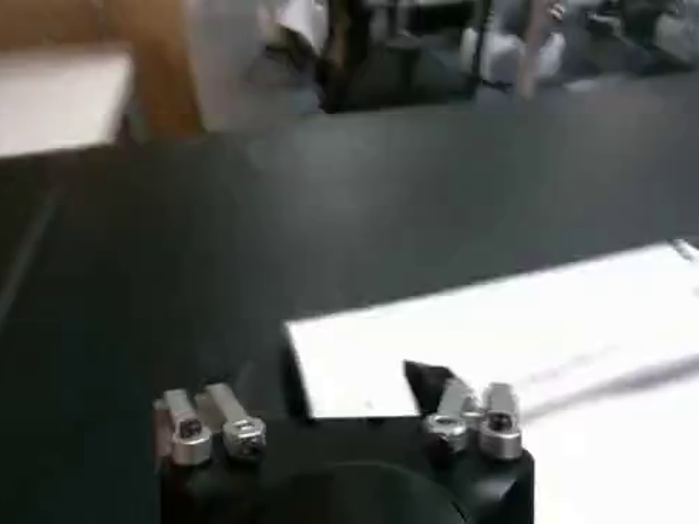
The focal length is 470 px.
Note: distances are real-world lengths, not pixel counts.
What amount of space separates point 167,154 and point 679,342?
554mm

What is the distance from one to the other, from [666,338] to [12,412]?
0.46 meters

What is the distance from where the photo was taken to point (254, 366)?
0.34m

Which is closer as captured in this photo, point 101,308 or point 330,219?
point 101,308

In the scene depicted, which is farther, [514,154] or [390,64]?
[390,64]

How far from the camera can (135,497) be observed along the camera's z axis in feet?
0.86

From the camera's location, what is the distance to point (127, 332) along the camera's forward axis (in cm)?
35.8

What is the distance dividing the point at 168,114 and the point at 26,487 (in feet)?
3.41

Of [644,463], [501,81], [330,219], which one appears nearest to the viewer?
[644,463]

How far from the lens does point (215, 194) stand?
51.1 centimetres

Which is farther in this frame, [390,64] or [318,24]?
[318,24]

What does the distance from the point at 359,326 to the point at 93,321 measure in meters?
0.22

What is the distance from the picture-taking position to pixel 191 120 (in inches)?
44.81

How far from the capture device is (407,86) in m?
1.70

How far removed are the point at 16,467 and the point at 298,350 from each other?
0.19m

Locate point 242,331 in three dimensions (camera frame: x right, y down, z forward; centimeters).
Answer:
(-8.4, 5.4, 36.1)

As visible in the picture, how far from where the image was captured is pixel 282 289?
396mm

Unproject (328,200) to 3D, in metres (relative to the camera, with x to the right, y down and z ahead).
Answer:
(-0.023, -0.066, 0.498)

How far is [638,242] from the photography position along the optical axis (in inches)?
17.20

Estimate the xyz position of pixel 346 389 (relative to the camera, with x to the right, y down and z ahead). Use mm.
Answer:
(-2, 84, 313)

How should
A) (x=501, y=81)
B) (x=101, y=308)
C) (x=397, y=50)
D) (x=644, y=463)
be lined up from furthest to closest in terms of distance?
1. (x=501, y=81)
2. (x=397, y=50)
3. (x=101, y=308)
4. (x=644, y=463)

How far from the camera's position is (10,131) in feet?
2.18

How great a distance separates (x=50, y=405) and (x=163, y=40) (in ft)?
3.19
